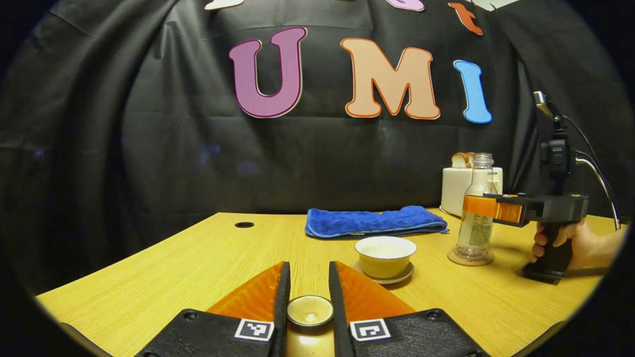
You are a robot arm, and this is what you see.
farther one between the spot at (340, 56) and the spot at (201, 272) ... the spot at (340, 56)
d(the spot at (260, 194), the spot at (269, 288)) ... 59.7 cm
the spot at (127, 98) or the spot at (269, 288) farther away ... the spot at (127, 98)
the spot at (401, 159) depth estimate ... 65.4 cm
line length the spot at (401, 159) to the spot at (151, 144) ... 78.8 cm
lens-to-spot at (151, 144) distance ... 53.3 cm
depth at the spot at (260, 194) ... 68.6 cm
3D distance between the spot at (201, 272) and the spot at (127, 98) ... 63.8 cm
